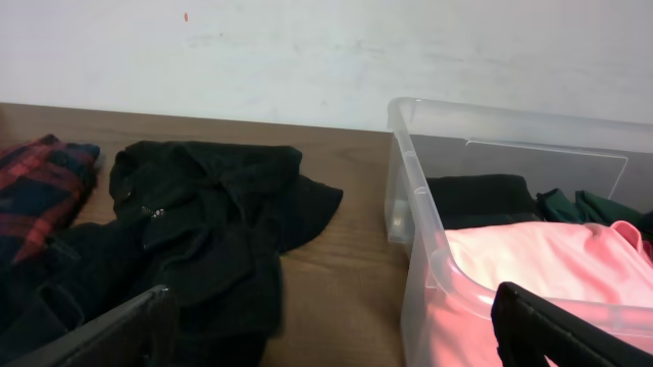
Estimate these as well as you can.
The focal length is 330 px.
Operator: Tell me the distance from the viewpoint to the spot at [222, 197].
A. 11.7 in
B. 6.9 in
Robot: A
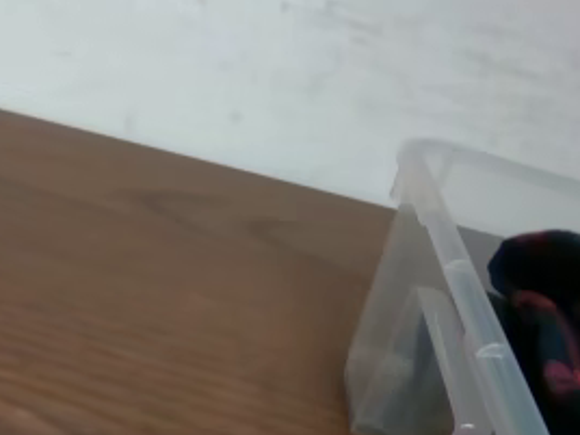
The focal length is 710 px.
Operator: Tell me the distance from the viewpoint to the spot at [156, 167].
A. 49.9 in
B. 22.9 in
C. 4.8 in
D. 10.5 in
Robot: B
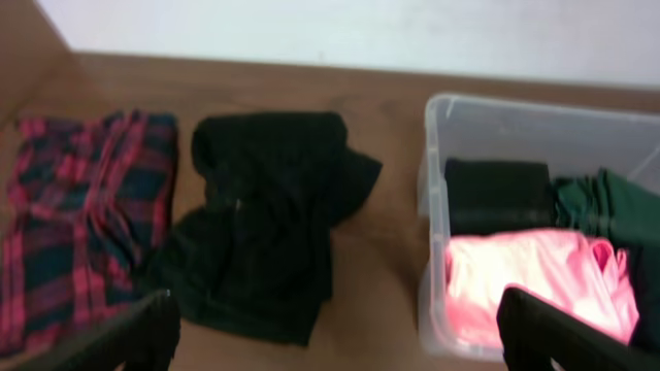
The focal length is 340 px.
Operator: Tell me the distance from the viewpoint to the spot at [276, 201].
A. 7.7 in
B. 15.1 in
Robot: B
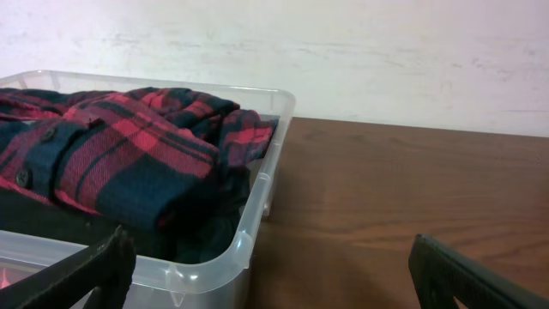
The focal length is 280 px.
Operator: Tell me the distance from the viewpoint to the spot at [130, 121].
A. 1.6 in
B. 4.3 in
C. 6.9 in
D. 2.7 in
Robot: C
